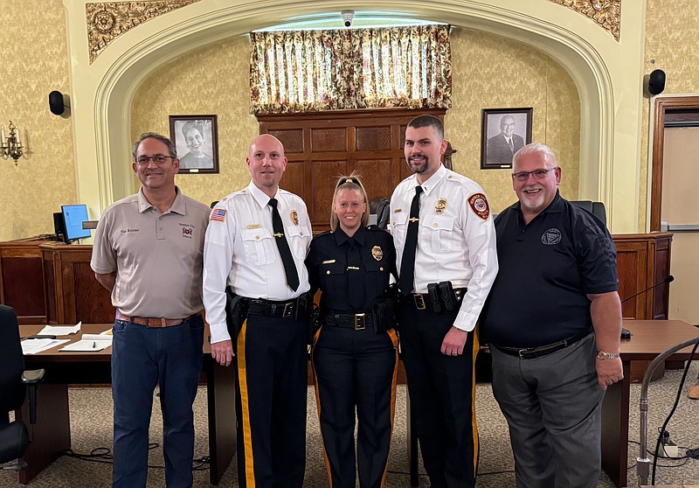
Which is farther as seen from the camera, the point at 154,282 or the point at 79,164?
the point at 79,164

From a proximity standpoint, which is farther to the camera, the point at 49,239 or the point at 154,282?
the point at 49,239

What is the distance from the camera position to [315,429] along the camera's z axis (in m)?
3.49

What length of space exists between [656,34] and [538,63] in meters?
1.21

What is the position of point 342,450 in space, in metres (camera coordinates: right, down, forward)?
(-0.03, 0.88, 2.37)

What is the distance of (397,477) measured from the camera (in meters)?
2.89

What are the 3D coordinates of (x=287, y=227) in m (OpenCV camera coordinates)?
(-0.27, -0.07, 2.43)

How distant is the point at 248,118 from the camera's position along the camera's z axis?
6727mm

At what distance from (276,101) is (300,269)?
4.59m

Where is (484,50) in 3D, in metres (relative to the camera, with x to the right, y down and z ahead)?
(1.57, -2.25, 6.46)

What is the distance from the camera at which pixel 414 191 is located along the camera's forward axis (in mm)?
2443

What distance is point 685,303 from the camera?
588 centimetres

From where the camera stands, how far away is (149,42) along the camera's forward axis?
19.8ft

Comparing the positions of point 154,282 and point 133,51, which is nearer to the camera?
point 154,282

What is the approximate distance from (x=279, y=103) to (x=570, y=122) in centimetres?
340

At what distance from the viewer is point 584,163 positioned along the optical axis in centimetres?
627

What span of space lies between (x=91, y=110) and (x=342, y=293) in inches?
197

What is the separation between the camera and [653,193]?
5852mm

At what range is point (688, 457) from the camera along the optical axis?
3.04m

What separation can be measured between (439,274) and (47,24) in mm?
5978

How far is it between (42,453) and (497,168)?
5.34 metres
